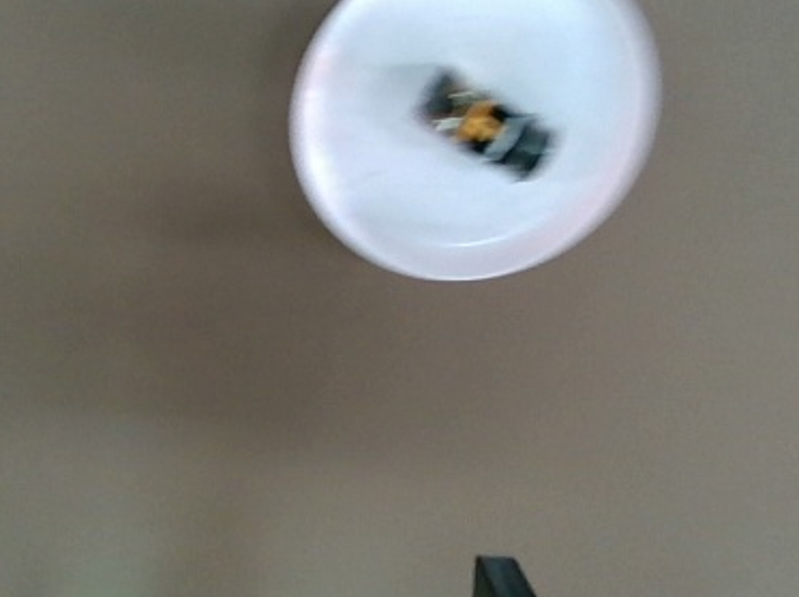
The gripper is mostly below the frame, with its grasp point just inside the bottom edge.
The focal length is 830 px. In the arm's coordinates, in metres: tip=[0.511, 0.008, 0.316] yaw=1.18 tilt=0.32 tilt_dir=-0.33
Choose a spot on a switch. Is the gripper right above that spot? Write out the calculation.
Switch: pixel (485, 123)
Spot straight below the gripper: (253, 138)
Offset right in the picture: about 0.115 m
Offset up in the picture: about 0.017 m
Picture right, in the arm's axes = (cos(yaw), sin(yaw)) = (cos(1.18), sin(1.18)) = (0.381, 0.925)
Picture up, in the arm's axes = (-sin(yaw), cos(yaw)) = (-0.925, 0.381)
Move = offset right * picture right + offset up * picture up = 0.115 * (0.381, 0.925) + 0.017 * (-0.925, 0.381) = (0.028, 0.113) m
New position = tip + move = (0.511, 0.008) + (0.028, 0.113) = (0.539, 0.121) m
Distance to move = sqrt(0.028^2 + 0.113^2) = 0.116 m
Lined up (within 0.02 m)? 0.116 >= 0.02, so no
